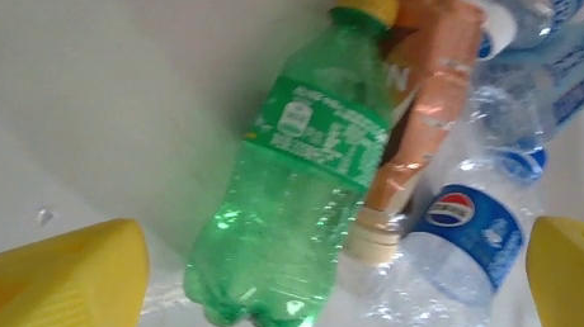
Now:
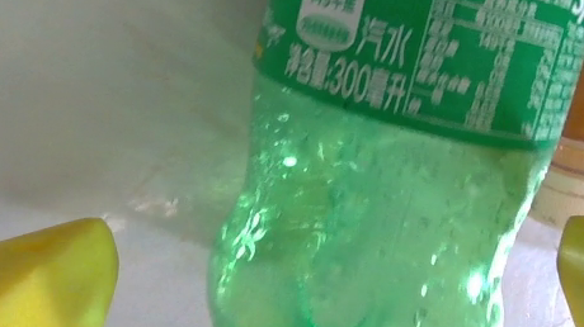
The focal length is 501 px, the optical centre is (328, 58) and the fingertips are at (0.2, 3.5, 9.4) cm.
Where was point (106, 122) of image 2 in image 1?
[149, 167]
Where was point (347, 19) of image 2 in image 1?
[300, 125]
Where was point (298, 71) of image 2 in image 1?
[277, 143]
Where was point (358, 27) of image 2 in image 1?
[304, 129]
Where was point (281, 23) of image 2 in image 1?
[270, 124]
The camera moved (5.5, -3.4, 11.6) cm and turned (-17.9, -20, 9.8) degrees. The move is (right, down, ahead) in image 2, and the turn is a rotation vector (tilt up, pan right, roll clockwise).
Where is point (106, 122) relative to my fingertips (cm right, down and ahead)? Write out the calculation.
Match in image 1: (149, 167)
Lens distortion: small
With the camera's turn undone = (149, 167) rotated by (17.9, 20, -9.8) degrees = (340, 18)
Disparity in x = 340 - 106 = 234 px
Pixels from centre = 340 - 328 = 12 px
Depth = (focal length * move right - pixels from centre * move ahead) / disparity = (501 * 5.5 - 12 * 11.6) / 234 = (2755.5 - 139.2) / 234 = 2616.3 / 234 = 11.2 cm
Right of the camera = (x - centre x) * depth / focal length = (106 - 328) * 11.2 / 501 = -5.0 cm
Down from the camera = (y - centre y) * depth / focal length = (122 - 58) * 11.2 / 501 = 1.4 cm
From the fingertips = (right, down, depth) - fingertips = (-5.0, 1.4, 11.2) - (0.2, 3.5, 9.4) = (-5.2, -2.1, 1.8) cm
Between the fingers? no
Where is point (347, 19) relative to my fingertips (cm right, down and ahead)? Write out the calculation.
Match in image 1: (300, 125)
Lens distortion: small
With the camera's turn undone = (300, 125) rotated by (17.9, 20, -9.8) degrees = (479, -46)
Disparity in x = 479 - 347 = 132 px
Pixels from centre = 479 - 328 = 151 px
Depth = (focal length * move right - pixels from centre * move ahead) / disparity = (501 * 5.5 - 151 * 11.6) / 132 = (2755.5 - 1751.6) / 132 = 1003.9 / 132 = 7.6 cm
Right of the camera = (x - centre x) * depth / focal length = (347 - 328) * 7.6 / 501 = 0.3 cm
Down from the camera = (y - centre y) * depth / focal length = (19 - 58) * 7.6 / 501 = -0.6 cm
From the fingertips = (right, down, depth) - fingertips = (0.3, -0.6, 7.6) - (0.2, 3.5, 9.4) = (0.1, -4.1, -1.8) cm
Between the fingers? no
